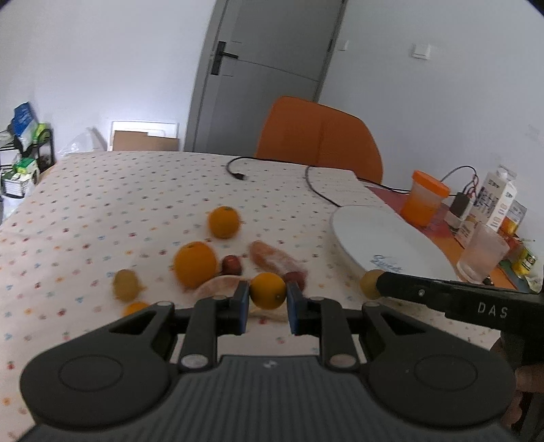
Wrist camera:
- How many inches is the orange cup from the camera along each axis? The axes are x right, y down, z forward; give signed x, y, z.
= (13.8, -2.9, 18.9)
